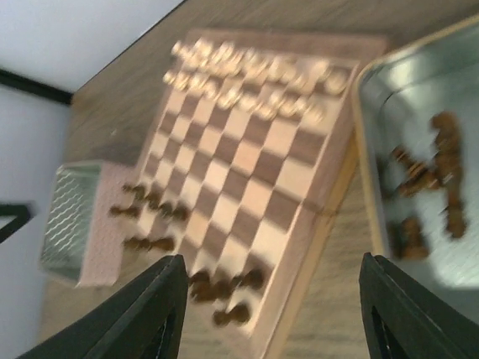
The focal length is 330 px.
Could you work out how far sideways the hand has to go to line up with the shallow metal tin @ <475, 70> (inches)? Reply in plain English.
6in right, approximately.
Say whether the dark pawn @ <239, 314> is left of the gripper. Return a boolean.
True
Please tell me if, in the camera image, the end effector must shift up or down to be aimed at the dark pawn @ <239, 314>. Reply in plain English.
Down, toward the dark pawn @ <239, 314>.
